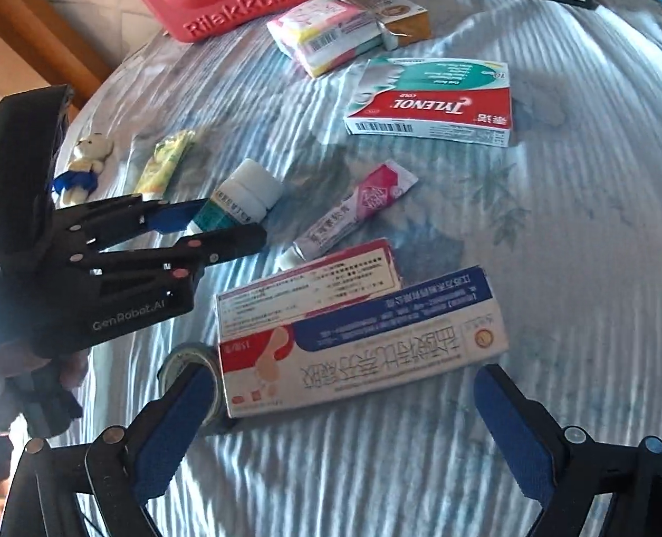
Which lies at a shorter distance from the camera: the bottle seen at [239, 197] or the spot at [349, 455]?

For the bottle seen at [239, 197] versus the spot at [349, 455], closer to the camera is the spot at [349, 455].

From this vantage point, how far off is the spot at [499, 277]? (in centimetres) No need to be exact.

The distance between the lens and the spot at [499, 277] is 14 cm.

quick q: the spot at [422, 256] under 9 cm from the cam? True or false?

false

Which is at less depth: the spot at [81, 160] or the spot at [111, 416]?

From the camera's viewpoint, the closer of the spot at [81, 160] and the spot at [111, 416] is the spot at [111, 416].

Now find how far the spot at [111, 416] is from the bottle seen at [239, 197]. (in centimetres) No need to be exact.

The real-world distance between the bottle seen at [239, 197] and the spot at [111, 416] is approximately 19 cm.

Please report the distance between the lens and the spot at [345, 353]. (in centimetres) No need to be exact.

Seen from the camera, the spot at [345, 353] lies at a depth of 13 cm.

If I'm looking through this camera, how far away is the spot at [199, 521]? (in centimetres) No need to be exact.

Along the camera's viewing axis, the spot at [199, 521] is 14 cm out.

